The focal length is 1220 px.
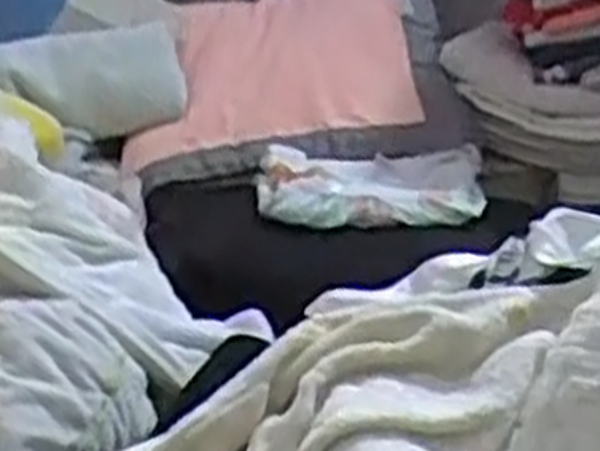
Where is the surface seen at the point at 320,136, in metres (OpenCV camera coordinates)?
(0.024, -0.105, 1.448)

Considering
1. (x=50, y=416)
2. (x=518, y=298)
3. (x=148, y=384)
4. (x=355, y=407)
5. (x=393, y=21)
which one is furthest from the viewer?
(x=393, y=21)

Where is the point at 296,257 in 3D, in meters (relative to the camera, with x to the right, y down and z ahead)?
(-0.004, 0.036, 1.390)

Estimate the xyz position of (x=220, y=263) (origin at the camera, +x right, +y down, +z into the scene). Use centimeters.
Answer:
(-9.2, 4.4, 141.8)

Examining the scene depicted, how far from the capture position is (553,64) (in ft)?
4.898

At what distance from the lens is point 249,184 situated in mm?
1430

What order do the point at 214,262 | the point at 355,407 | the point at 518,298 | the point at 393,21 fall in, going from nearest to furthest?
the point at 355,407
the point at 518,298
the point at 214,262
the point at 393,21

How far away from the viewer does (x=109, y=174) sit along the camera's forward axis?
1.496 meters

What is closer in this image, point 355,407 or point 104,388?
point 355,407

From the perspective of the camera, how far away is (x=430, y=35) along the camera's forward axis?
5.292ft

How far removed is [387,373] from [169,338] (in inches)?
14.52

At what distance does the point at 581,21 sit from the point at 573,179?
7.64 inches

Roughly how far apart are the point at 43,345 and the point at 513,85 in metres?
0.791

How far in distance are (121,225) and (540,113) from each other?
0.574m

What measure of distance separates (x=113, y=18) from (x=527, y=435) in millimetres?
1133

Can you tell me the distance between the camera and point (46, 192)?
110.0 centimetres

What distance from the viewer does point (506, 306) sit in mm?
773

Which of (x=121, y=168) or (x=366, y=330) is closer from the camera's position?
(x=366, y=330)

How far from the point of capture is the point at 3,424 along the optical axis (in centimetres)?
86.7

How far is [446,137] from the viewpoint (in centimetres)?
147.0

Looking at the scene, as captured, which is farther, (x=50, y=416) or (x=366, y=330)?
(x=50, y=416)

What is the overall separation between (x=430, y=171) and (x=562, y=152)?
180mm

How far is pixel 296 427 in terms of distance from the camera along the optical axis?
27.69 inches
